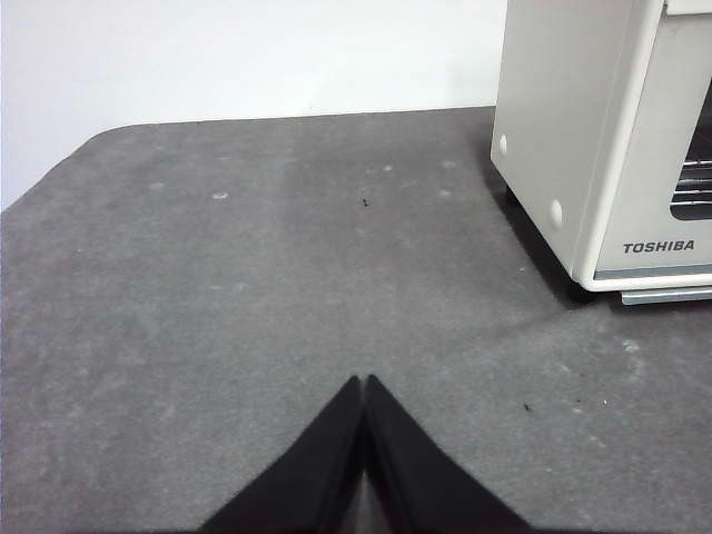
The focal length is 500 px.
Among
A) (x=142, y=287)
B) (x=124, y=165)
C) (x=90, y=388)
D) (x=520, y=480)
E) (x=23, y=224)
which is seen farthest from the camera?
(x=124, y=165)

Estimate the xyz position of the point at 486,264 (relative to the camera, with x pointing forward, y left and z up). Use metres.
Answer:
(0.376, -0.091, 0.003)

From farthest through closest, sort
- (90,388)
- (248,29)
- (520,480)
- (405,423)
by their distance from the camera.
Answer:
(248,29) → (90,388) → (520,480) → (405,423)

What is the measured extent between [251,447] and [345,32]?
21.49 inches

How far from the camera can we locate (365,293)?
1.156 feet

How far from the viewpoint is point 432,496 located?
0.071 meters

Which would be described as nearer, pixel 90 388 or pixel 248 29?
pixel 90 388

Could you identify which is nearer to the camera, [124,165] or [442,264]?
[442,264]

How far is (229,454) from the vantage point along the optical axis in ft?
0.810

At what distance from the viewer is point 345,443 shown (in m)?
0.092

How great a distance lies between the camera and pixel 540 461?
23.8 centimetres

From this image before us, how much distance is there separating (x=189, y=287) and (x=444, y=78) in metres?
0.472

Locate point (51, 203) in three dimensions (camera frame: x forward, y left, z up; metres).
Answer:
(0.493, 0.304, 0.063)

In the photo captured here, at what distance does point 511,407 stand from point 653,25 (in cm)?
19.0

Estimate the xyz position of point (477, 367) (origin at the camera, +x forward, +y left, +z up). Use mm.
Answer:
(289, -65, -57)

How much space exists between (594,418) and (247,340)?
0.200m

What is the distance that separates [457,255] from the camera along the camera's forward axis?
38.8 centimetres

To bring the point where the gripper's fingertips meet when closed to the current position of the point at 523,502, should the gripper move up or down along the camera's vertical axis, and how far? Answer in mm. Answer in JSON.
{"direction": "down", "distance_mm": 73}

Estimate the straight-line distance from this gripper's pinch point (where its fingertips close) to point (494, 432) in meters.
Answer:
0.153

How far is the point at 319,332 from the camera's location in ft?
1.049

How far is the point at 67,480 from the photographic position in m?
0.238

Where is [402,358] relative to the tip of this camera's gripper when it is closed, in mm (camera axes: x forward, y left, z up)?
(174, -21, -24)

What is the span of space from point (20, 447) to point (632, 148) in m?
0.341

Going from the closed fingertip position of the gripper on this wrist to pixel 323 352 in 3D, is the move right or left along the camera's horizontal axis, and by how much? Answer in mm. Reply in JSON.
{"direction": "left", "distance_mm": 26}

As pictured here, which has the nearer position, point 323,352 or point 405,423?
point 405,423

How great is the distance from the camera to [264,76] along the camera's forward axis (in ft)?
2.158

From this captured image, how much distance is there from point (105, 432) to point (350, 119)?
0.518 m
